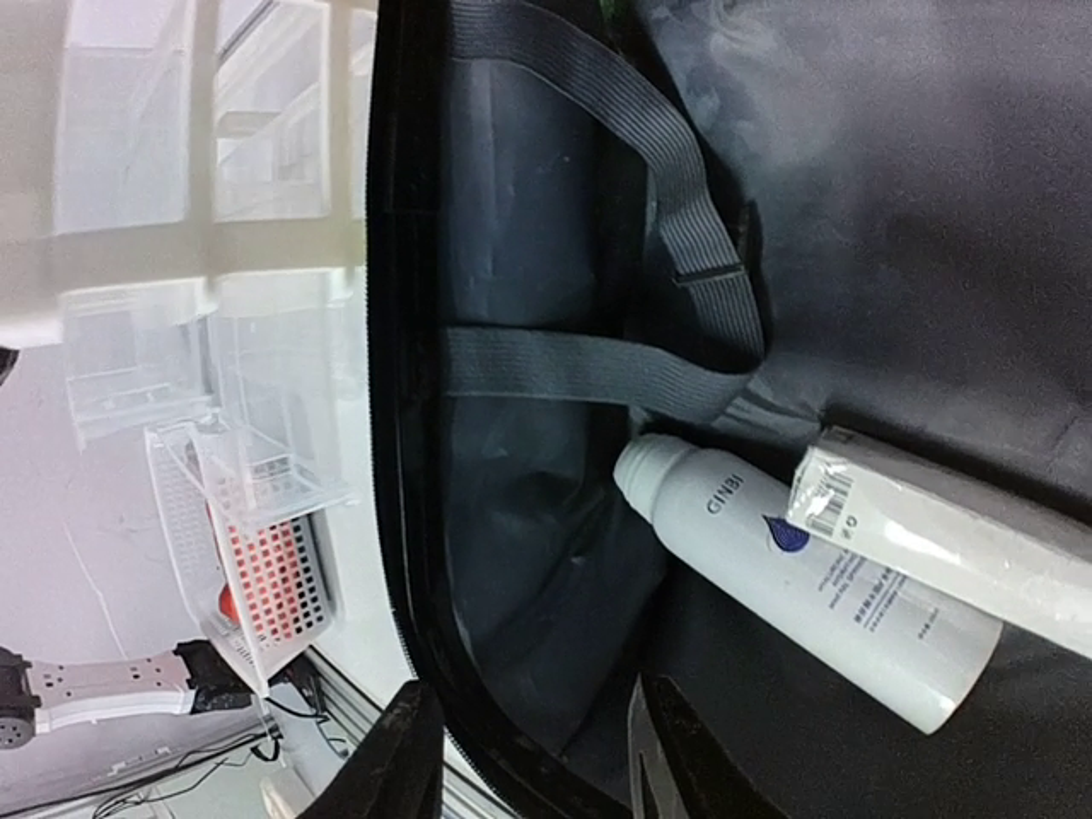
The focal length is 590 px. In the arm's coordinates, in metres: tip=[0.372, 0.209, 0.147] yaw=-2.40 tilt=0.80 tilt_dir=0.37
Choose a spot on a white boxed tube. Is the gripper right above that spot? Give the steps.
White boxed tube: at (956, 546)
Where the gripper would land: (779, 523)
Offset right in the picture: about 0.057 m
Offset up in the picture: about 0.006 m (measured parallel to the ground, though from here the point appears below the landing spot)
Picture right, in the arm's axes = (cos(yaw), sin(yaw)) = (cos(-2.40), sin(-2.40)) = (-0.737, -0.675)
Picture up, in the arm's axes = (-sin(yaw), cos(yaw)) = (0.675, -0.737)
Move = offset right * picture right + offset up * picture up = 0.057 * (-0.737, -0.675) + 0.006 * (0.675, -0.737) = (-0.038, -0.043) m
Target = tip + move = (0.372, 0.209) + (-0.038, -0.043) = (0.334, 0.166) m
Length of the move = sqrt((-0.038)^2 + (-0.043)^2) = 0.057 m
Lined up (within 0.02 m)? 0.057 >= 0.02, so no
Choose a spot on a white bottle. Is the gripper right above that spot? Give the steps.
White bottle: at (802, 589)
Where the gripper would land: (779, 523)
Offset right in the picture: about 0.014 m
Offset up in the picture: about -0.018 m
Picture right, in the arm's axes = (cos(yaw), sin(yaw)) = (cos(-2.40), sin(-2.40)) = (-0.737, -0.675)
Picture up, in the arm's axes = (-sin(yaw), cos(yaw)) = (0.675, -0.737)
Move = offset right * picture right + offset up * picture up = 0.014 * (-0.737, -0.675) + (-0.018) * (0.675, -0.737) = (-0.022, 0.004) m
Target = tip + move = (0.372, 0.209) + (-0.022, 0.004) = (0.350, 0.213) m
Length of the move = sqrt((-0.022)^2 + 0.004^2) = 0.022 m
Lined up (within 0.02 m)? 0.022 >= 0.02, so no
